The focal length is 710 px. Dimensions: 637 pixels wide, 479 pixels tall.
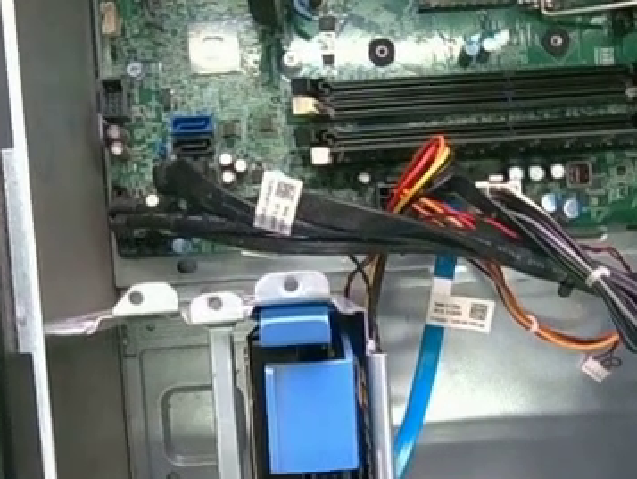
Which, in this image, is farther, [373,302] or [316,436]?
[373,302]

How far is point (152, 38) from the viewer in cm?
30.8

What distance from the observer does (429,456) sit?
0.320m

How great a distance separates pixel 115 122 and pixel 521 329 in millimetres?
201

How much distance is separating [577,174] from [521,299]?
0.058 metres

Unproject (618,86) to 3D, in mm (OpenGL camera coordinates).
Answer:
(126, 64, -305)

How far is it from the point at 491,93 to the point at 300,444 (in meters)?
0.193

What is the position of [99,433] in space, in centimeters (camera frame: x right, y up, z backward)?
(-8.5, -7.5, -26.6)

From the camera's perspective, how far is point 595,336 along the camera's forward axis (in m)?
0.314

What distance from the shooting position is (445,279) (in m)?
0.264

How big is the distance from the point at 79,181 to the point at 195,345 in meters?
0.096

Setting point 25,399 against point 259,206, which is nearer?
point 25,399

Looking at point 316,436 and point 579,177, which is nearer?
point 316,436

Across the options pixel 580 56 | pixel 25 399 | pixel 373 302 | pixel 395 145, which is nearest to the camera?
pixel 25 399

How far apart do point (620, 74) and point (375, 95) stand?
104mm

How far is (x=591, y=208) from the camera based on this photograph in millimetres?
309

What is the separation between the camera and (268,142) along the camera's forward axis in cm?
30.8

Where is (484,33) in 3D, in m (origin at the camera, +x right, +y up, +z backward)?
(0.071, 0.087, -0.311)

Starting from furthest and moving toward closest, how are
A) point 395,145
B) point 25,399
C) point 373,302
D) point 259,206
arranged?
1. point 395,145
2. point 373,302
3. point 259,206
4. point 25,399

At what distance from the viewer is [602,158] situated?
31.1cm

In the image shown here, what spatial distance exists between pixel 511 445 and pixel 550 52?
6.90 inches

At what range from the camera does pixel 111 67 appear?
1.006 feet

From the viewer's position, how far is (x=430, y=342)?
26.9 centimetres
